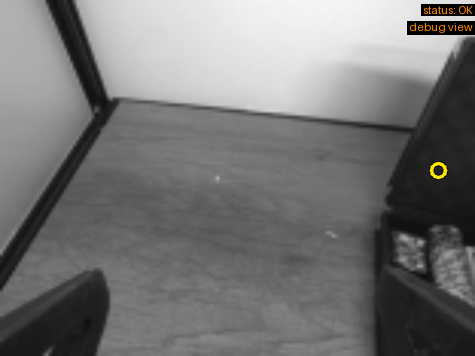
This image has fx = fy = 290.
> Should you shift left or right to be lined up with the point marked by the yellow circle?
Right.
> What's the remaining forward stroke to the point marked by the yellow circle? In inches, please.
9.8 inches.
